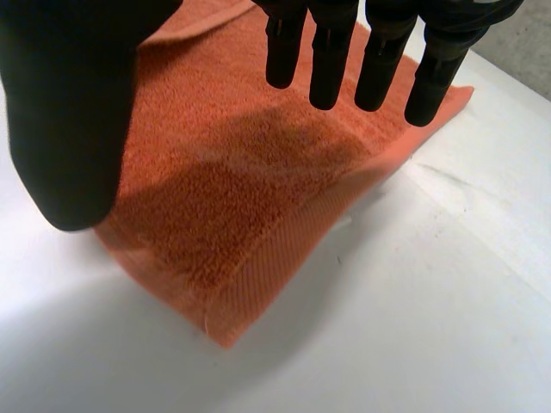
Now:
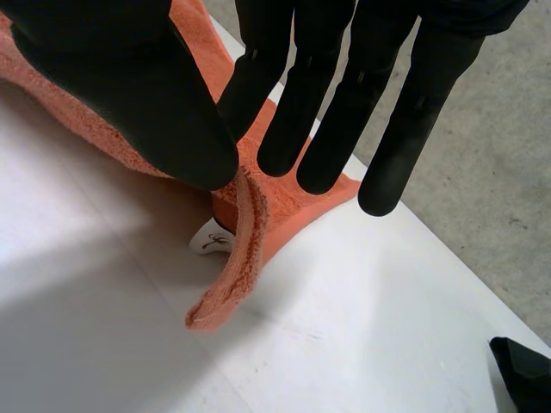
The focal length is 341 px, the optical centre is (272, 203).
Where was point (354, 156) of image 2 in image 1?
[510, 77]
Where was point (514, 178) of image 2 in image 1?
out of view
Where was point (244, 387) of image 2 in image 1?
[461, 219]
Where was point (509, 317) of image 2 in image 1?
out of view
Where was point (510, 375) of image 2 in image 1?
out of view
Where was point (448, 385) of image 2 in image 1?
out of view
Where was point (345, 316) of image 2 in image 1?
[532, 195]
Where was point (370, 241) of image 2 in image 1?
[545, 146]
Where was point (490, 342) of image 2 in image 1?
out of view
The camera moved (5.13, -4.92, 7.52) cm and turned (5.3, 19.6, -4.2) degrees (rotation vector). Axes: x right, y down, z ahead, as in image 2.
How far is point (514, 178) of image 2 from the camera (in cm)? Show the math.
Match in image 1: out of view, so can't triangulate
Depth ≈ 53.7 cm
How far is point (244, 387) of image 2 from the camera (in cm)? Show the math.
Match in image 1: (461, 219)
Lens distortion: small
Corrected for the turn = (461, 219) rotated by (-5.3, -19.6, 4.2) degrees = (327, 256)
Shift in y = 256 - 387 = -131 px
Pixels from centre = 256 - 203 = 53 px
Depth = (focal length * move down - pixels from centre * move ahead) / shift = (341 * (-4.92) - 53 * 7.52) / (-131) = (-1677.72 - 398.56) / (-131) = -2076.28 / (-131) = 15.8 cm
